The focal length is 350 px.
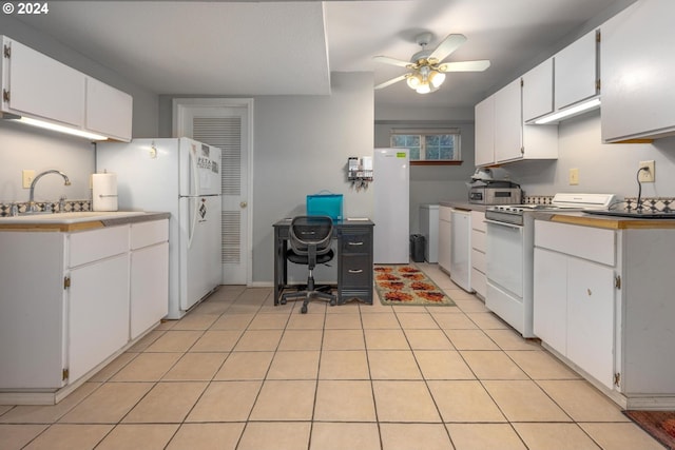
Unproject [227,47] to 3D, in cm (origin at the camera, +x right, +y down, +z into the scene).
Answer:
(-85, -136, 267)

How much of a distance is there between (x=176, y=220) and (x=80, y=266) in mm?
1114

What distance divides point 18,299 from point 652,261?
3.04 meters

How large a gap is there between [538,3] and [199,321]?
3.67m

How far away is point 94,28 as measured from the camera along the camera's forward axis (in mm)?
2371

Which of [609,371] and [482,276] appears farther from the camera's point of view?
[482,276]

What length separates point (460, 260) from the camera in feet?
12.8

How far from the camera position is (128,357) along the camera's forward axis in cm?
225

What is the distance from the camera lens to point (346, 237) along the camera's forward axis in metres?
3.37

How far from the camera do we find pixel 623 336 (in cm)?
163

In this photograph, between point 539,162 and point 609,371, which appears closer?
point 609,371

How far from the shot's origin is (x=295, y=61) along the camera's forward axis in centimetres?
296

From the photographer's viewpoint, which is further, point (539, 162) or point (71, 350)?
point (539, 162)

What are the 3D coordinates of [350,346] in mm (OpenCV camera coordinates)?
(92, 843, 2412)

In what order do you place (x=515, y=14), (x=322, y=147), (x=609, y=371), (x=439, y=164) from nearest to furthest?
(x=609, y=371), (x=515, y=14), (x=322, y=147), (x=439, y=164)

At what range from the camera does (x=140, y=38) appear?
8.22 feet

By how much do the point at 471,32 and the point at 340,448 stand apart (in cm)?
336

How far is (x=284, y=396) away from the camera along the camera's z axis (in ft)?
5.84

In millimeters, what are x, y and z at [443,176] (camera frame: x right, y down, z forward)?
(1848, -846, 6055)

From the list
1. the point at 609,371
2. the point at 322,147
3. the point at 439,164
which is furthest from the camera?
the point at 439,164

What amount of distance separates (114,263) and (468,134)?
222 inches

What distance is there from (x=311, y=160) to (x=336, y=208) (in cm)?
66

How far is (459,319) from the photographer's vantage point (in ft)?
9.65
